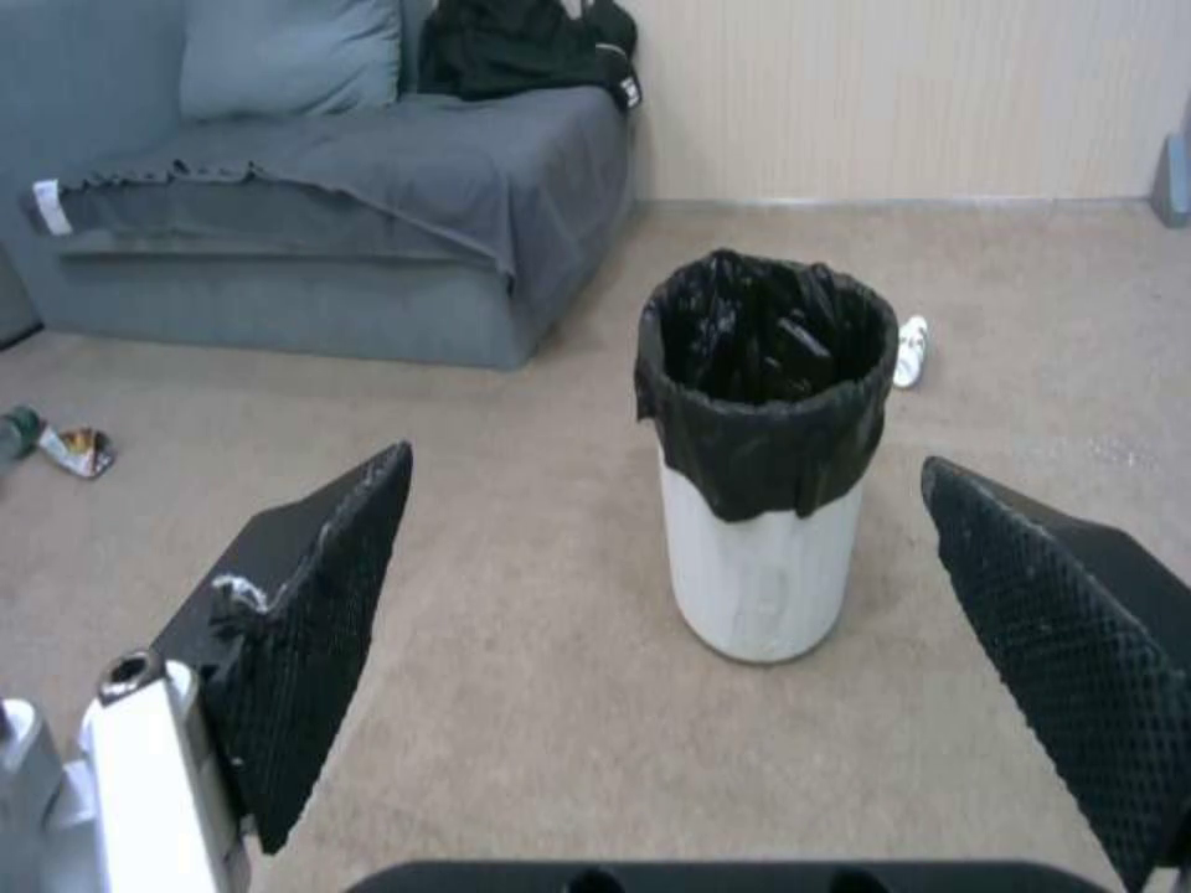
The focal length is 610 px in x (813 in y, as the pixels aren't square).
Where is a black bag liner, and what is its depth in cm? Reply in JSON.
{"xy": [767, 357], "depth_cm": 70.7}
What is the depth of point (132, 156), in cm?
137.7
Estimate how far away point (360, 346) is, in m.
1.25
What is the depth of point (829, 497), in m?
0.55
